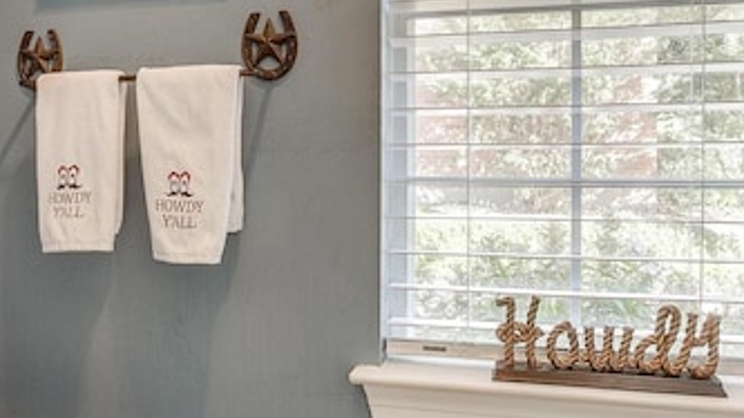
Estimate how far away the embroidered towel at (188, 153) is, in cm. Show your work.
Opposite edges: (188, 65), (188, 264)
Real span ≈ 32.5 cm
Apparent span = 264 − 65 = 199 px
Focal length ≈ 660 px
Distance = focal length × real span ÷ apparent span = 660 × 32.5 ÷ 199 = 107.8 cm
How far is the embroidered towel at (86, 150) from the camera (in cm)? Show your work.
Opposite edges: (80, 71), (80, 252)
Real span ≈ 30.8 cm
Apparent span = 252 − 71 = 181 px
Distance = focal length × real span ÷ apparent span = 660 × 30.8 ÷ 181 = 112.3 cm
